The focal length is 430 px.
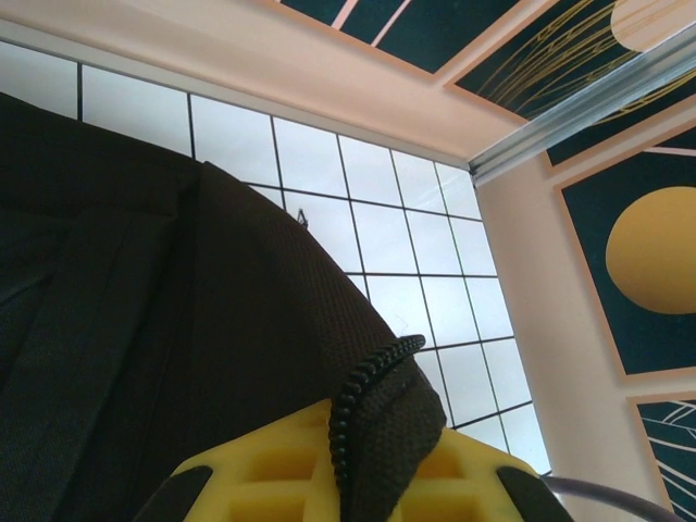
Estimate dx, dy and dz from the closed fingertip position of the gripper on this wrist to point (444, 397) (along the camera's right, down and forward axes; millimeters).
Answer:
(123, 135, 450)

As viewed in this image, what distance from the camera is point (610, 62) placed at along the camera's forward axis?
0.610 m

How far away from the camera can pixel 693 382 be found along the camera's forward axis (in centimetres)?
57.6

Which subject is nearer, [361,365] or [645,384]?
[361,365]

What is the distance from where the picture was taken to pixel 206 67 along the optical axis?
472mm

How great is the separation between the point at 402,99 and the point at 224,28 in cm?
26.3

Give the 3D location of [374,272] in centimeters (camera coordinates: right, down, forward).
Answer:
(3.6, 1.1, 53.8)

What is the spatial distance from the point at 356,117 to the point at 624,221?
434 mm

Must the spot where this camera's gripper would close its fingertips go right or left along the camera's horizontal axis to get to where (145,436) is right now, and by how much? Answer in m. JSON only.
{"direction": "left", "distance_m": 0.137}

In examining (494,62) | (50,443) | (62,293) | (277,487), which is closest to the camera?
(277,487)

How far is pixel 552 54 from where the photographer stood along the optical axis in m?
0.571

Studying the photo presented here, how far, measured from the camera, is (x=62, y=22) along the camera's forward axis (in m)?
0.387

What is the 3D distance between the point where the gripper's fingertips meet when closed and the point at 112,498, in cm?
24.8

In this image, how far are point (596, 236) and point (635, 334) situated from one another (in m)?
0.157

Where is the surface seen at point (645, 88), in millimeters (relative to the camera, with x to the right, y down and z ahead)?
(442, -258, 628)

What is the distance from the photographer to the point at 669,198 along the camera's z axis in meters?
0.607

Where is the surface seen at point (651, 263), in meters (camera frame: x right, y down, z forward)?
(0.444, 0.000, 0.618)

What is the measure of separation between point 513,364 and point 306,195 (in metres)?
0.413

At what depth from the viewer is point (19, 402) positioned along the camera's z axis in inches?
10.00

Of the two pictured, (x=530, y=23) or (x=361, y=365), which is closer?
(x=361, y=365)

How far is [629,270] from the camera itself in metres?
0.639

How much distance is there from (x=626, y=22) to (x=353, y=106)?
0.359m

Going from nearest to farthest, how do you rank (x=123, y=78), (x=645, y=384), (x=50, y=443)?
(x=50, y=443) → (x=123, y=78) → (x=645, y=384)

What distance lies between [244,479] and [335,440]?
1.5 cm

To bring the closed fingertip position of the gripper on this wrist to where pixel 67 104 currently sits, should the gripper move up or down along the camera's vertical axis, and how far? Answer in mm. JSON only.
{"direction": "up", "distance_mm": 174}

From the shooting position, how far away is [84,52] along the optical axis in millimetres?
400

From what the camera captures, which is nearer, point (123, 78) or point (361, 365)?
point (361, 365)
